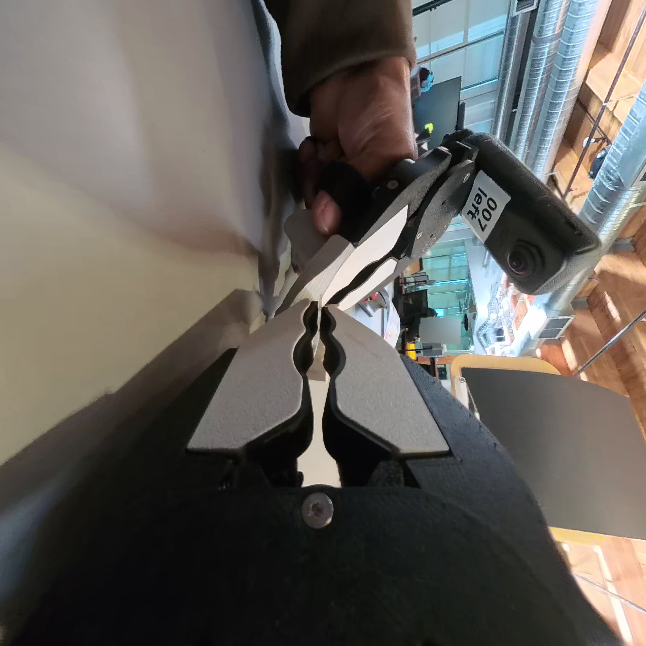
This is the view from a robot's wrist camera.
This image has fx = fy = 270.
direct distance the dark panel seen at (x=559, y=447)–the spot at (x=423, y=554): 69.4 cm
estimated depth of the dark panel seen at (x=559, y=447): 53.3 cm
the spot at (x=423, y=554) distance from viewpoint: 4.5 cm
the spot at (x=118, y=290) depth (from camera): 8.4 cm
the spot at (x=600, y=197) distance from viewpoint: 253.4 cm
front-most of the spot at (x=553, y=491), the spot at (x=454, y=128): the spot at (x=553, y=491)
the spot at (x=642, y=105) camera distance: 197.9 cm
